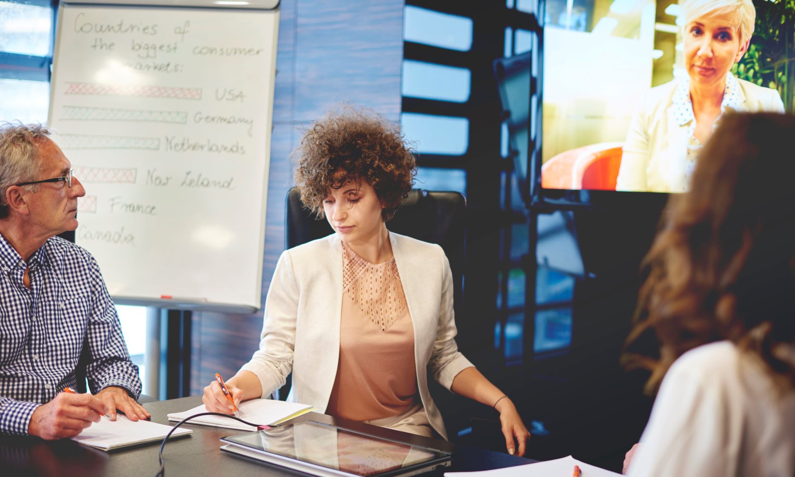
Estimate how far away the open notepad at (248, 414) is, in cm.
135.6
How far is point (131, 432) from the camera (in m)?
1.197
